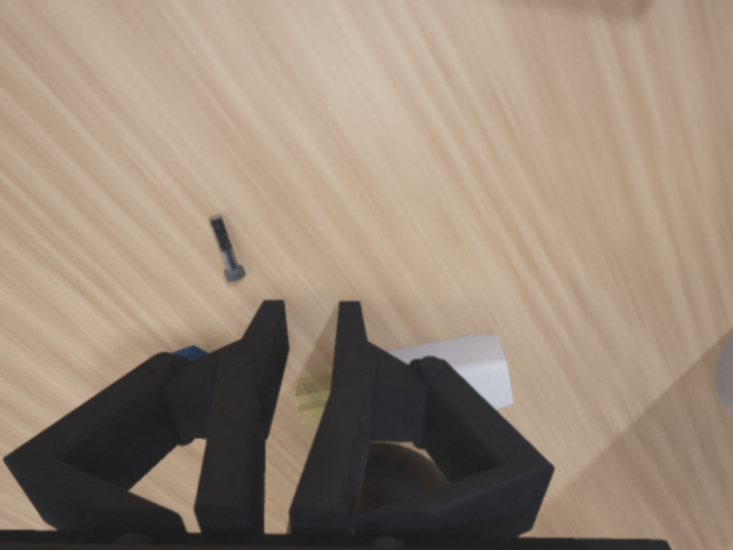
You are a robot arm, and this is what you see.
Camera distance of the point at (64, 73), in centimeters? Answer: I'd estimate 8.9 cm.
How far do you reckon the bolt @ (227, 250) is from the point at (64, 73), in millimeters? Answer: They're about 47 mm apart.
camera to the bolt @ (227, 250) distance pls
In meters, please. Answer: Estimated at 0.104 m.
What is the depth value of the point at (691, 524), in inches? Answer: Approximately 6.1 in.
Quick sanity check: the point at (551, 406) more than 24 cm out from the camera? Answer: No.
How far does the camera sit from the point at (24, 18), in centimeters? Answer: That's 8.5 cm.
